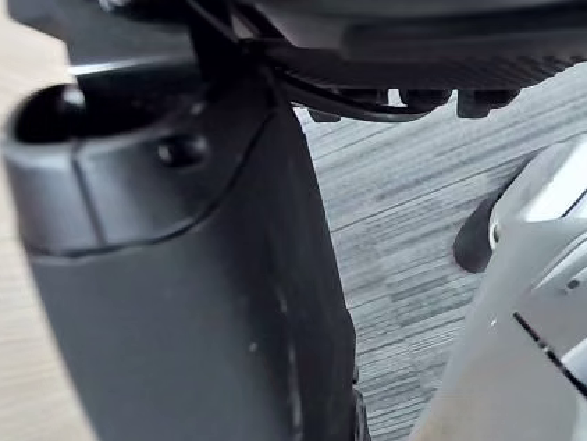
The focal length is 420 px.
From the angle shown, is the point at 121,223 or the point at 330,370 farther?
the point at 330,370

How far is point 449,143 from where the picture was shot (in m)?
0.557

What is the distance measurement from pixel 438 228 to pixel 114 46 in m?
0.548

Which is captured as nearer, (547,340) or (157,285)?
(157,285)

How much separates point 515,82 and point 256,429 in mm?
74

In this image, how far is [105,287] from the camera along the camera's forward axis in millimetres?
54

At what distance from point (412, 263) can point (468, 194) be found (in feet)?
0.402

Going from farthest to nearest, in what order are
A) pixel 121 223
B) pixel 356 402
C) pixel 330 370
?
pixel 356 402 → pixel 330 370 → pixel 121 223

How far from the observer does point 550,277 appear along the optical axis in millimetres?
152

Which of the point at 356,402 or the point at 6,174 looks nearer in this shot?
the point at 6,174

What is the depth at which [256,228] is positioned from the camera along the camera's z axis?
0.062m

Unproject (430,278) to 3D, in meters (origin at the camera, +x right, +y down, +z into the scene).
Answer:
(0.186, 0.081, 0.553)

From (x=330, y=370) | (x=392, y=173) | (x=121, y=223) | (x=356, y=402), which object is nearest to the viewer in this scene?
(x=121, y=223)

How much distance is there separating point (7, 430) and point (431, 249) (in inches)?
18.03

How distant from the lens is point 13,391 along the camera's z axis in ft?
0.870

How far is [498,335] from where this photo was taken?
0.486 feet

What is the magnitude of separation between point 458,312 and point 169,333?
54.0cm

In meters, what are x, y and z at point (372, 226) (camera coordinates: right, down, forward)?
(0.114, 0.009, 0.597)

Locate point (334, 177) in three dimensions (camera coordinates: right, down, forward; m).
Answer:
(0.063, -0.065, 0.630)

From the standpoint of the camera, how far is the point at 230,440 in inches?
2.67

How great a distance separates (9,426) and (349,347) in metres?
0.241

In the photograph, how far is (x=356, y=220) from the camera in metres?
0.608

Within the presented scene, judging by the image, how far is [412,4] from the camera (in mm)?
47
